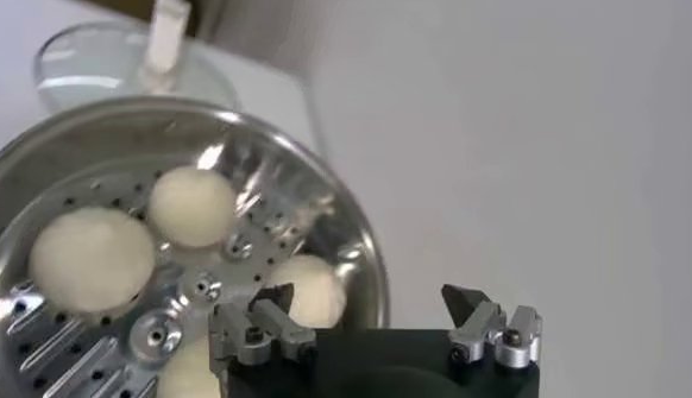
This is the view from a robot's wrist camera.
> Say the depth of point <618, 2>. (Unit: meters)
0.373 m
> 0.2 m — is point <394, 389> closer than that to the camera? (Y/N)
Y
